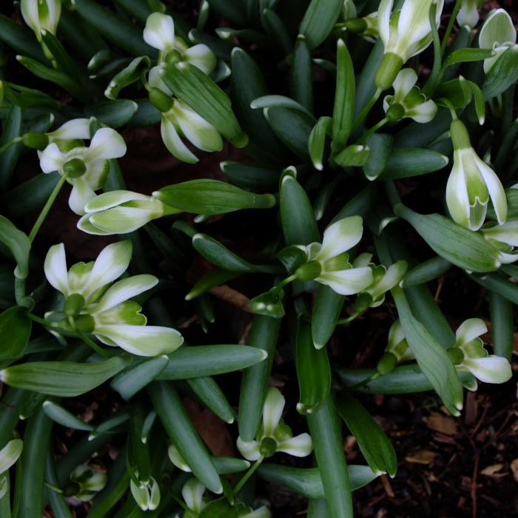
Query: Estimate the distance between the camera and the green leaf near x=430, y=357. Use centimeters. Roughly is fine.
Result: 26 centimeters
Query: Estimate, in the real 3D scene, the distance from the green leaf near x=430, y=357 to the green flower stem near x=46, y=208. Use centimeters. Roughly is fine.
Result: 11 centimeters
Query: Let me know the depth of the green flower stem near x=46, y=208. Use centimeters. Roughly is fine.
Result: 26 centimeters
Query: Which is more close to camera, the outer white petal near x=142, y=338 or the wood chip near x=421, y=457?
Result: the outer white petal
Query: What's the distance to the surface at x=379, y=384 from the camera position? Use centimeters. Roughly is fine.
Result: 30 centimeters
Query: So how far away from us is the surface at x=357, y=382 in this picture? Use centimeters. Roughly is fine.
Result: 31 centimeters
